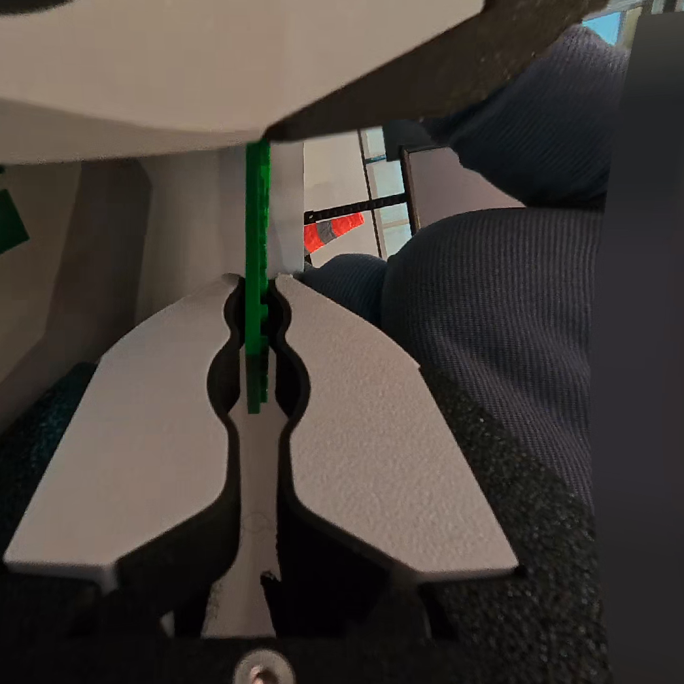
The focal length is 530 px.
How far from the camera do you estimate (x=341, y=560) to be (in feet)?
0.23

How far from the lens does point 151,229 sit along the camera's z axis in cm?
16.2

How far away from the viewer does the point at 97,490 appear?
0.226 feet

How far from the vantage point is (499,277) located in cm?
34.8

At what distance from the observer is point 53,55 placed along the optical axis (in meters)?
0.05

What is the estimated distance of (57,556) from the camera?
2.39 inches

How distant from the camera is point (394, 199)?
1.62 metres

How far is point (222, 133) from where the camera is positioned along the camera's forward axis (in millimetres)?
65
